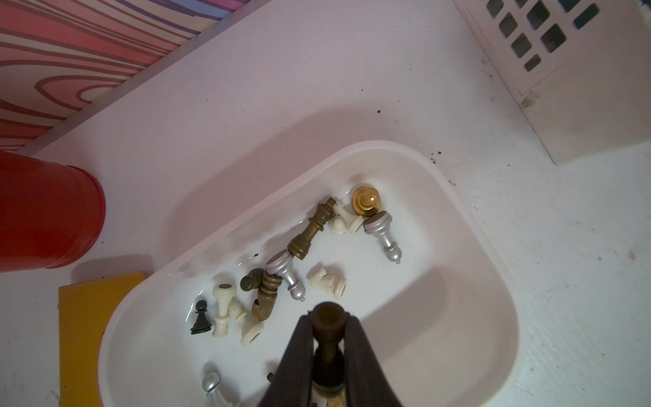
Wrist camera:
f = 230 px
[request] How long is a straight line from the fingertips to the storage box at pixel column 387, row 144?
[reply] 10.9 cm.
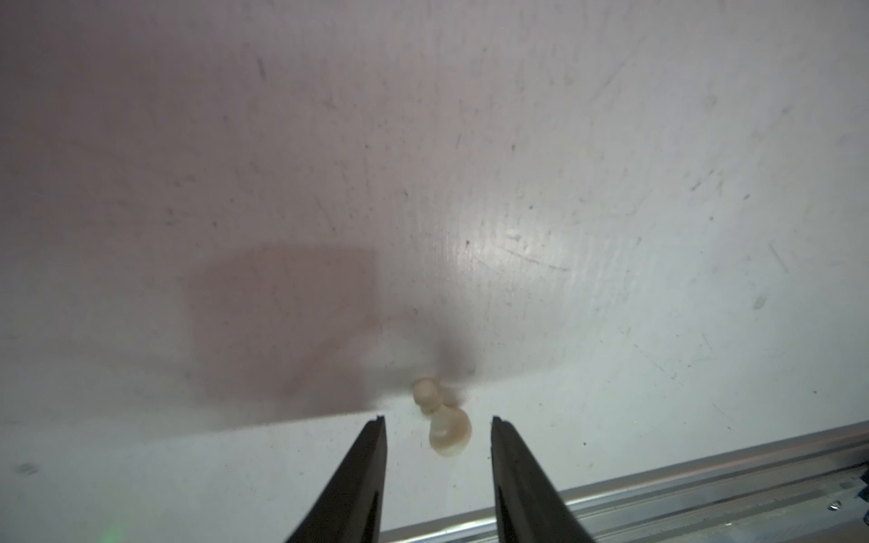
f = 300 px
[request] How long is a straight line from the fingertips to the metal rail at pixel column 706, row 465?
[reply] 18.7 cm.
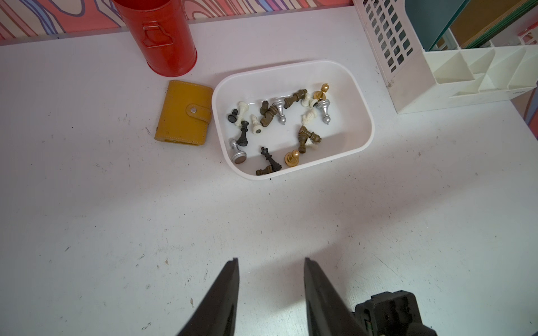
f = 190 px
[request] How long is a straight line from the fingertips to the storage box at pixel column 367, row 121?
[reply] 29.8 cm.
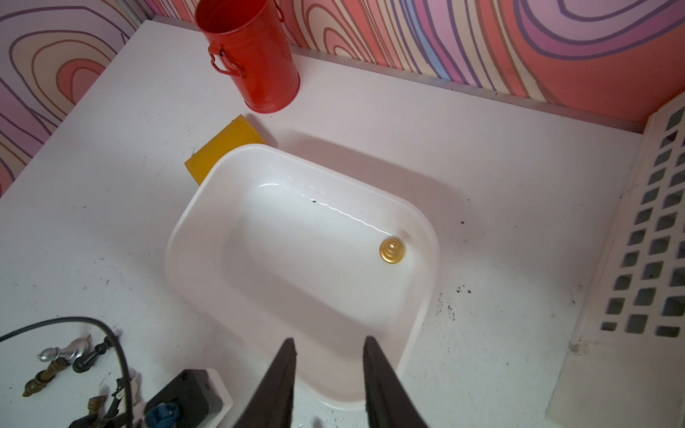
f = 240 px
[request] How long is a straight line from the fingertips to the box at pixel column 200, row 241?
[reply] 24.6 cm.
